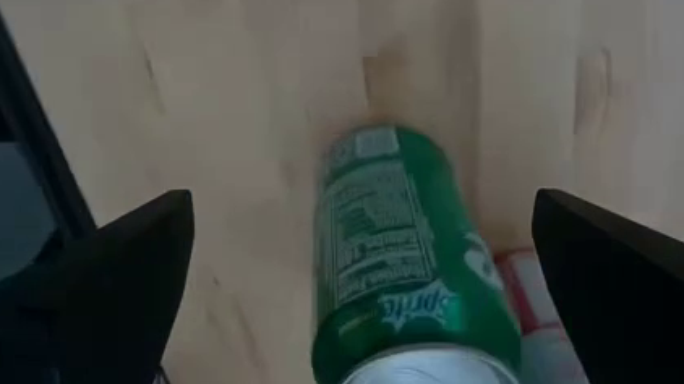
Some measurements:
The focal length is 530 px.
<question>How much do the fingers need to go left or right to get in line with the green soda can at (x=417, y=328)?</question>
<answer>Just about 20 millimetres to the right.</answer>
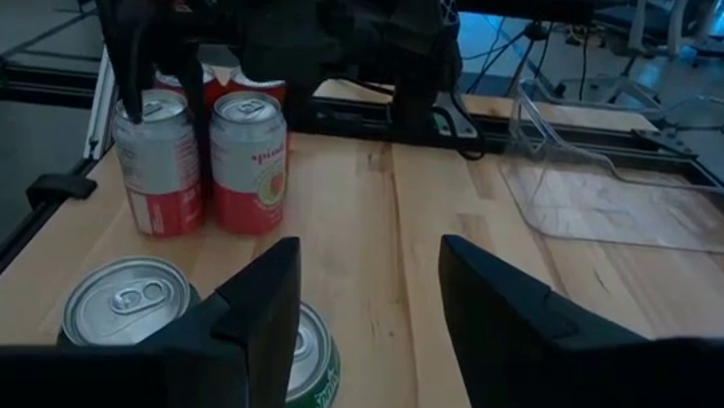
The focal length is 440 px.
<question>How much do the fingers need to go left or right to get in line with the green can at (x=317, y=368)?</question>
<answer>Just about 12 millimetres to the left.</answer>
